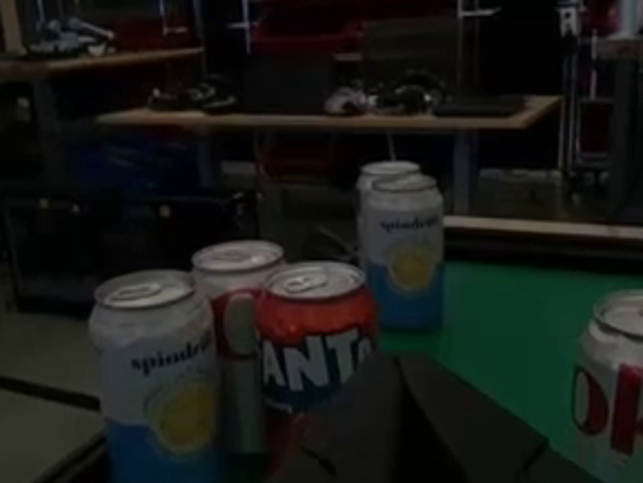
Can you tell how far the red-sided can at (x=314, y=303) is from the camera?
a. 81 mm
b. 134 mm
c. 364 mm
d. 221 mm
c
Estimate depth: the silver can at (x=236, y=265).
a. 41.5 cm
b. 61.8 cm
a
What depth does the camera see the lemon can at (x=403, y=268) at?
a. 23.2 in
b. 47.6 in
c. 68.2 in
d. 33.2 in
a
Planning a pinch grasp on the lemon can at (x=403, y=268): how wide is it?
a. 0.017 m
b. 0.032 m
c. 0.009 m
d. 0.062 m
d
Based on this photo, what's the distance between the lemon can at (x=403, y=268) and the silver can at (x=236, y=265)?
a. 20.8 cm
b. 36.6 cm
a
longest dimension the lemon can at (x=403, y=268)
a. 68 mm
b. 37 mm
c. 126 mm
c
